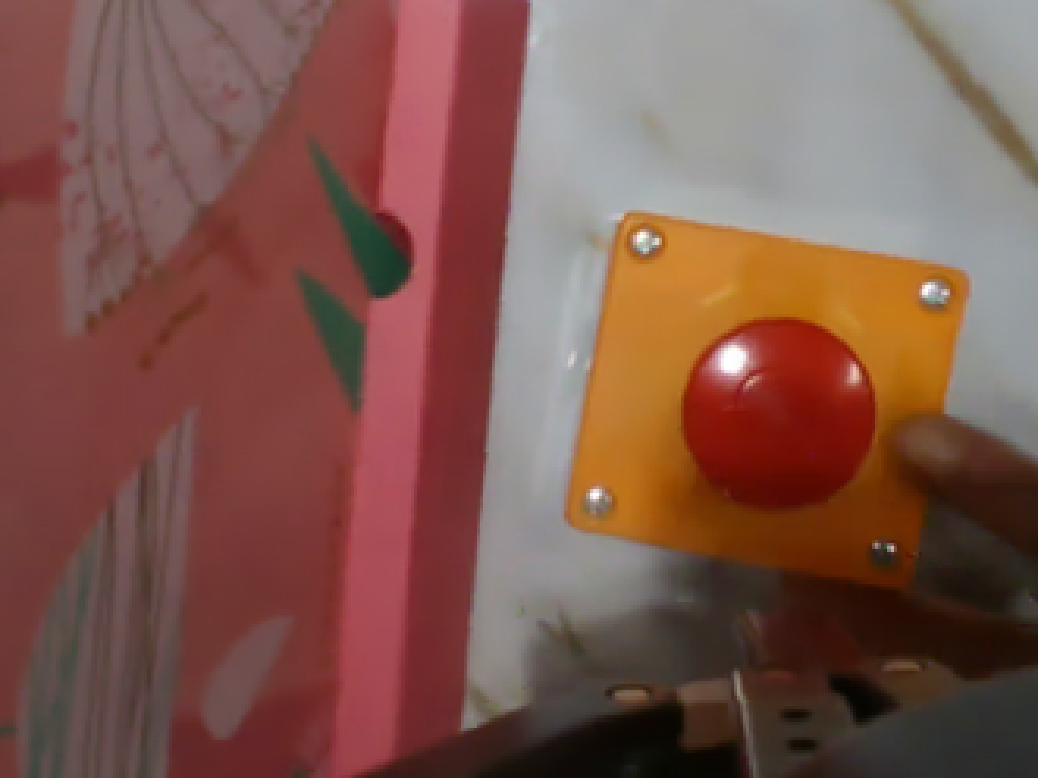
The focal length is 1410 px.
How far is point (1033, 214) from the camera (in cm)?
37.4
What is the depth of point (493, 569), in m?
0.380
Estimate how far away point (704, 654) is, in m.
0.382
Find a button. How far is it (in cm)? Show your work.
Location: (782, 406)
Endpoints: (682, 414), (873, 414)
Size in pixels = 873 − 682 = 191 px
True size ≈ 4.8 cm
Depth = focal length × true size / size in pixels = 1410 × 4.8 / 191 = 35.4 cm
